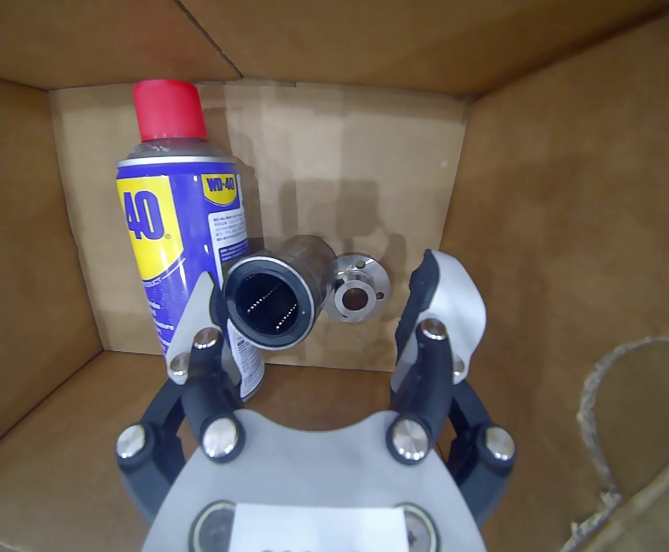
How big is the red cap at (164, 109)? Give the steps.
Real span ≈ 3.2 cm
Edge pixels: (136, 111), (201, 108)
Span in pixels = √((201 − 136)² + (111 − 108)²) = 65 px
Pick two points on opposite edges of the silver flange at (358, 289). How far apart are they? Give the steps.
Real span ≈ 5.1 cm
Edge pixels: (351, 322), (367, 255)
Span in pixels = √((367 − 351)² + (322 − 255)²) = 69 px
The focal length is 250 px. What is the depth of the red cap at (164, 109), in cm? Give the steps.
Depth = focal length × real span / span in pixels = 250 × 3.2 / 65 = 12.3 cm
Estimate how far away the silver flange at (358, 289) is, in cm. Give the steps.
Depth = focal length × real span / span in pixels = 250 × 5.1 / 69 = 18.5 cm
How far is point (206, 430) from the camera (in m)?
0.055
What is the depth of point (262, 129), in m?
0.159
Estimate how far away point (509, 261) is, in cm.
11.5
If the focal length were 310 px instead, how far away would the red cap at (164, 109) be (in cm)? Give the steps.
Depth = focal length × real span / span in pixels = 310 × 3.2 / 65 = 15.3 cm
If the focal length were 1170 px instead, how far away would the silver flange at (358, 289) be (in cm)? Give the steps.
Depth = focal length × real span / span in pixels = 1170 × 5.1 / 69 = 86.5 cm
